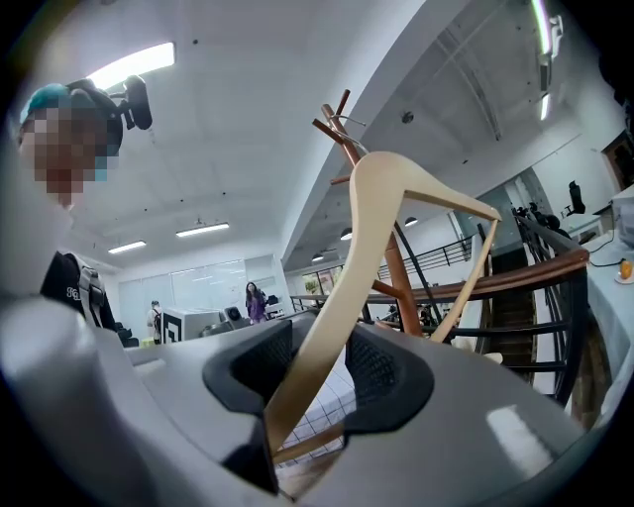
Q: What distance separates the surface at (x=263, y=158) from the camera? I need it in centimeters. Round it. Digits only.
A: 261
Q: What distance separates the surface at (x=209, y=294) from the camera? I need it in centimeters. Round it. Digits only.
A: 345
Q: What distance separates the surface at (x=321, y=177) from the camera? I need it in centimeters. Round it. Digits only.
A: 138
Q: What distance separates the surface at (x=332, y=166) from the camera? I need it in centimeters. Round it. Digits only.
A: 126
Q: What distance separates the surface at (x=341, y=367) from the camera? I need it in centimeters. Round it. Digits only.
A: 62
Q: What distance separates the surface at (x=397, y=264) from the camera? I need it in centimeters. Round it. Digits only.
A: 26
Q: Need depth of the surface at (x=219, y=251) from the camera. I need it in centimeters. Round it. Digits only.
A: 395
Q: What is the Euclidean distance between the surface at (x=263, y=158) and the surface at (x=209, y=294)? I need it in centimeters. Round it. Digits only.
A: 366
